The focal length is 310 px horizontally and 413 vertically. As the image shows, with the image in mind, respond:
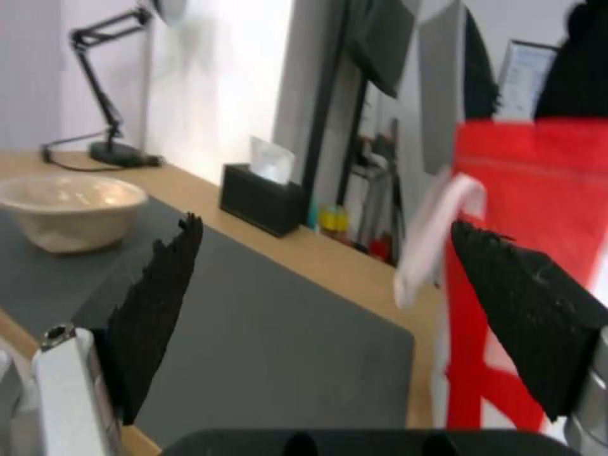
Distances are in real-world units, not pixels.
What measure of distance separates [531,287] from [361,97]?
1.388 meters

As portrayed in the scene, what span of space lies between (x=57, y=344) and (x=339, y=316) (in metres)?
0.519

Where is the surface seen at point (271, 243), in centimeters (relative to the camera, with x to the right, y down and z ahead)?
(-8.0, 2.9, 74.4)

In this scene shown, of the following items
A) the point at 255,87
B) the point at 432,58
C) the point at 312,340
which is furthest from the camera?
the point at 432,58

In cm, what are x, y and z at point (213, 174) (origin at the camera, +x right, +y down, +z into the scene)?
(-30.6, -13.3, 102.7)

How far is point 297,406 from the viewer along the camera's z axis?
0.372 meters

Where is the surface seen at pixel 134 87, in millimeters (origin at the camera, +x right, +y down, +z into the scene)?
(-600, -371, 1078)

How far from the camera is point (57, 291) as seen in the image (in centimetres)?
42.4

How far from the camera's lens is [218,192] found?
37.26 inches

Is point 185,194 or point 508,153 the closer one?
point 508,153

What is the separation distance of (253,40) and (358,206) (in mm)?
1243

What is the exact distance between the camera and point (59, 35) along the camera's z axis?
1151 millimetres

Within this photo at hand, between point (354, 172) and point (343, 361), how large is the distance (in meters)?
1.568

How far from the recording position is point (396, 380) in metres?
0.452

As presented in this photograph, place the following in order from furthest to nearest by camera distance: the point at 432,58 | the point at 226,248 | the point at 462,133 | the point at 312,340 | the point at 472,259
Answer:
the point at 432,58, the point at 226,248, the point at 312,340, the point at 462,133, the point at 472,259

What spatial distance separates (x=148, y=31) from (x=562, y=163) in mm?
1179

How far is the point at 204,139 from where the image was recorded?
40.26 inches

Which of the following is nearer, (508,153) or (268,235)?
(508,153)

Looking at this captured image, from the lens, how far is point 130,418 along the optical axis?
0.256ft

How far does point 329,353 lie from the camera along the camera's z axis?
46.9 centimetres

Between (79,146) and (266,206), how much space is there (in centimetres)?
92.7

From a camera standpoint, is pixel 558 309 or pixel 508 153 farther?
pixel 508 153

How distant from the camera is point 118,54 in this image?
1.092m
